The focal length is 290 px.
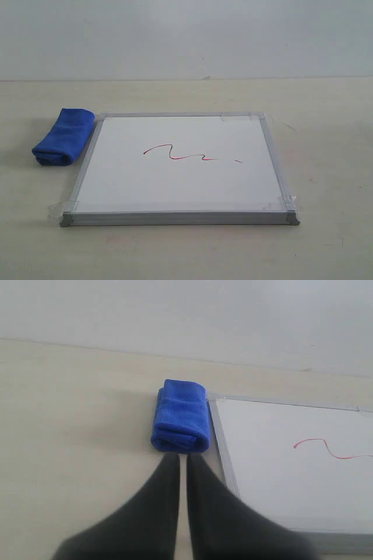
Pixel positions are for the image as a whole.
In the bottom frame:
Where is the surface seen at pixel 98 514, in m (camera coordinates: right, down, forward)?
(-0.092, 0.115, 0.308)

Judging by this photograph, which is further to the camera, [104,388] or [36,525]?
[104,388]

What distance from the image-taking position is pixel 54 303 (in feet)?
1.898

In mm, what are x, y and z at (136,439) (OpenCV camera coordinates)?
(-72, 46, 416)

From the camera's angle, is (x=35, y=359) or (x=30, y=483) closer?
(x=30, y=483)

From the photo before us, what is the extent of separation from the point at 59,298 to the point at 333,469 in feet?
1.897

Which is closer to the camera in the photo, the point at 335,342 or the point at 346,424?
the point at 346,424

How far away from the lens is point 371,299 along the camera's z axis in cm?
60.3

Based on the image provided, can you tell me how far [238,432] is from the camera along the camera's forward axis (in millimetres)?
465

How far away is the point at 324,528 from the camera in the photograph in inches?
13.19

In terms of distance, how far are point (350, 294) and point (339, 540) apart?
49.5 centimetres

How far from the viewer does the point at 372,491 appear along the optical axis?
396mm

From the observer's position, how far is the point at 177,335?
63.7 centimetres

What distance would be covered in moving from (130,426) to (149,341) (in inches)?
10.67

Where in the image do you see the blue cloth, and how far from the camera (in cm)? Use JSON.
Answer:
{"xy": [181, 423], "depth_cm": 39.5}

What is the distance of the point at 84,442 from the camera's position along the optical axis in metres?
0.395

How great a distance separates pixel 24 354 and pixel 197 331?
35.4 cm

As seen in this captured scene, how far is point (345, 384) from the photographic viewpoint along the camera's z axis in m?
0.687
